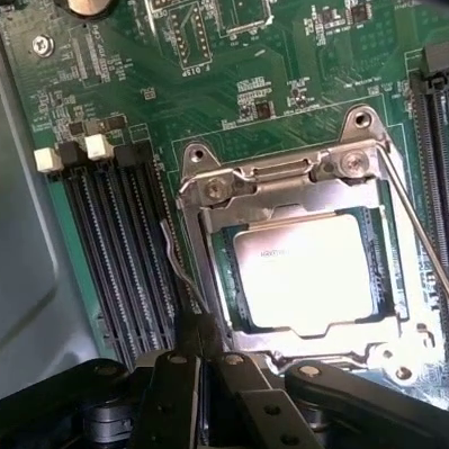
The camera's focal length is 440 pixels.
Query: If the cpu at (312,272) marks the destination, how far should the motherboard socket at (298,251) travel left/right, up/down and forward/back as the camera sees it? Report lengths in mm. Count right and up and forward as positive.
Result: +5, -8, +1
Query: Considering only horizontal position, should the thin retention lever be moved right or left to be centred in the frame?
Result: left
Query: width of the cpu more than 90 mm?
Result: No.
